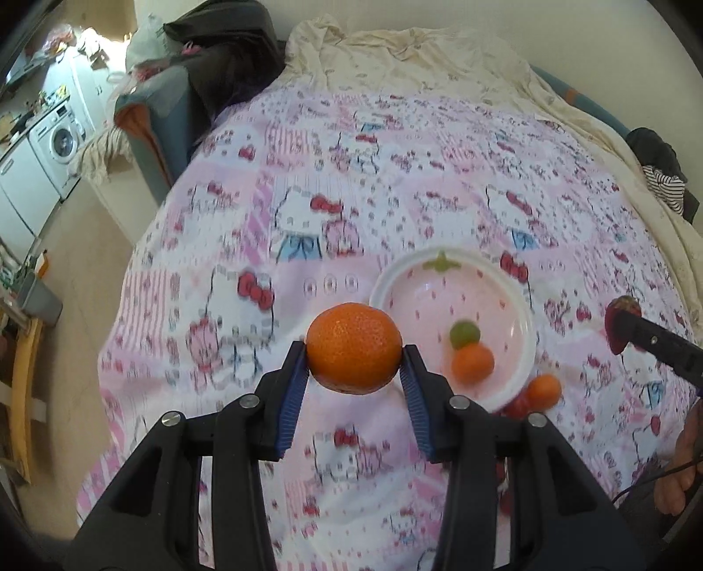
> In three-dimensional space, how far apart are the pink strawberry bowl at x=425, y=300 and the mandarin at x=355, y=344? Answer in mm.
roughly 220 millimetres
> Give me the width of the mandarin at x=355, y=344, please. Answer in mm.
roughly 39 millimetres
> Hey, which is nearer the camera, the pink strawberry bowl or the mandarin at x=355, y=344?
the mandarin
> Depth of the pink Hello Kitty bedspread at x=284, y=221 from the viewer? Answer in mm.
roughly 333 millimetres
